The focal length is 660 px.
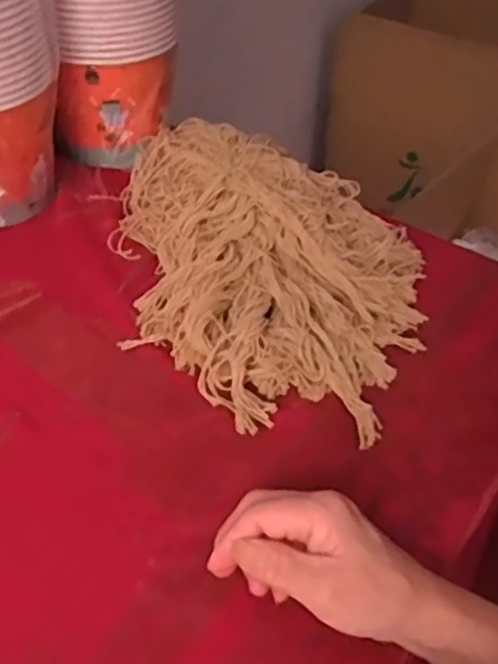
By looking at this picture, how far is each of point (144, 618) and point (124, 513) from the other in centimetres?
7.4

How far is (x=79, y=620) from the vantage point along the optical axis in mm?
416

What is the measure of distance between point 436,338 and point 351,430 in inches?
5.27

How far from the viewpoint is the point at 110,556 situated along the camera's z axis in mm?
446

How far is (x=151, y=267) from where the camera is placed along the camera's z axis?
2.077 ft

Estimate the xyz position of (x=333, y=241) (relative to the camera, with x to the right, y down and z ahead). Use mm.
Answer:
(76, -82, 591)

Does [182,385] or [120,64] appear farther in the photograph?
[120,64]

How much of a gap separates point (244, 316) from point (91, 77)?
1.074 feet

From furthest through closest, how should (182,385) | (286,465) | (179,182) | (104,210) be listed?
(104,210)
(179,182)
(182,385)
(286,465)

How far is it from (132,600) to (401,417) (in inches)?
9.40

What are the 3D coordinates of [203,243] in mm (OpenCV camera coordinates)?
(-41, -80, 597)

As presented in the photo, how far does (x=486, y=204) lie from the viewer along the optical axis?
4.193 feet

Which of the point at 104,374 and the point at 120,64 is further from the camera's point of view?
the point at 120,64

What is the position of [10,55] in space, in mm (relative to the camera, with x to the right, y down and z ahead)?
(-205, -238, 563)

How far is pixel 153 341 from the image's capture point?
568 millimetres

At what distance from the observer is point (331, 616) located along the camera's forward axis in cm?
37.1

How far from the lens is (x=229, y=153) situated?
663 mm

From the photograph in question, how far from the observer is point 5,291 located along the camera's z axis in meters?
0.609

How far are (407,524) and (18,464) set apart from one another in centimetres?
27.9

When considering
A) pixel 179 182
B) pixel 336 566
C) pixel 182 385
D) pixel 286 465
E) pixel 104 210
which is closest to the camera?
pixel 336 566

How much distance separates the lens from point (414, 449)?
50.8cm

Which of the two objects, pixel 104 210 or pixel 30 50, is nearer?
pixel 30 50

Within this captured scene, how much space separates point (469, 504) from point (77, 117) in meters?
0.552
